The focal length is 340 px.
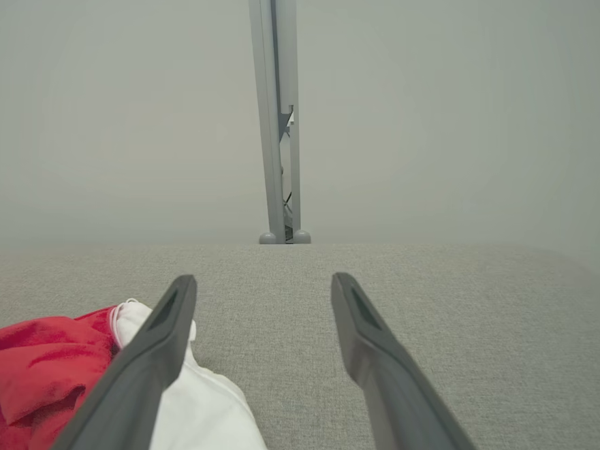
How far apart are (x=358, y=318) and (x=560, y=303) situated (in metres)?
0.350

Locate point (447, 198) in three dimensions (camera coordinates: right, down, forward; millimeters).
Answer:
(295, -52, 719)

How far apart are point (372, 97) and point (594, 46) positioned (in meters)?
0.356

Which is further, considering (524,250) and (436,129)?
(436,129)

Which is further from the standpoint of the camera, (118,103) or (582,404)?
(118,103)

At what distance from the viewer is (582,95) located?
63.2cm

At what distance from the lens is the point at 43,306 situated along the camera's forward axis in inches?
12.69

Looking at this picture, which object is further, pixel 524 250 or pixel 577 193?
pixel 577 193

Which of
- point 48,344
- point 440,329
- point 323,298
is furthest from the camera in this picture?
point 323,298

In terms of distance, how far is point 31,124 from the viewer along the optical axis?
0.639 metres

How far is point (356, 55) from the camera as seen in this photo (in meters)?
0.615

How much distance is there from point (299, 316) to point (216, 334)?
0.079 metres

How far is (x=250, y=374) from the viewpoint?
250 millimetres

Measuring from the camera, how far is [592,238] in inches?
29.37

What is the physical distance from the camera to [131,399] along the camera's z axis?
6.0 centimetres

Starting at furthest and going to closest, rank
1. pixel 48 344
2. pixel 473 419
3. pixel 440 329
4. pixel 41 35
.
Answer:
pixel 41 35 > pixel 440 329 > pixel 473 419 > pixel 48 344

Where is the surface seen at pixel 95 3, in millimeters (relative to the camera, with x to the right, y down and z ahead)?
(-355, -386, 565)

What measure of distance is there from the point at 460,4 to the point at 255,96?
357 mm

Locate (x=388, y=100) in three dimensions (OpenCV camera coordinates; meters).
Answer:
(0.156, -0.223, 0.644)

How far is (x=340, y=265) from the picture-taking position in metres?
0.403

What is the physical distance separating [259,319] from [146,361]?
24.7cm

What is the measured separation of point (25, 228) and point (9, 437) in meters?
0.735

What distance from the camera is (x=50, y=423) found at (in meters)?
0.162
